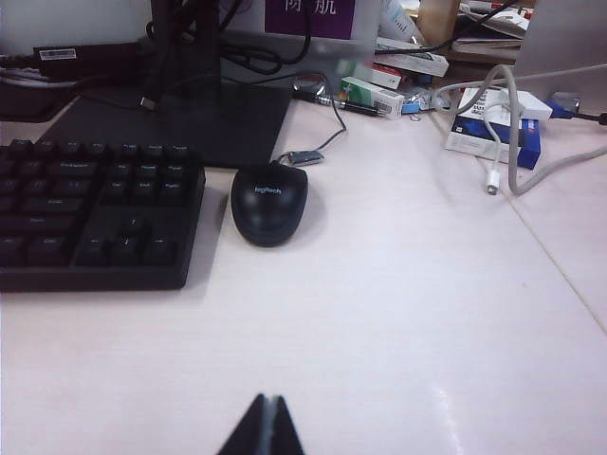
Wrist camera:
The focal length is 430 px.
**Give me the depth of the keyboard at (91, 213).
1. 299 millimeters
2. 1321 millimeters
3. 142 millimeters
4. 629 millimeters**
1

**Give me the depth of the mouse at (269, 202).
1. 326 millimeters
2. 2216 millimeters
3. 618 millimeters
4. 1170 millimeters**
1

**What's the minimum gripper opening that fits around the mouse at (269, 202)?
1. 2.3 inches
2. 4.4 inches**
1

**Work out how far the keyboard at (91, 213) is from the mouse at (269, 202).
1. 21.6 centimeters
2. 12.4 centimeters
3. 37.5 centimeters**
2

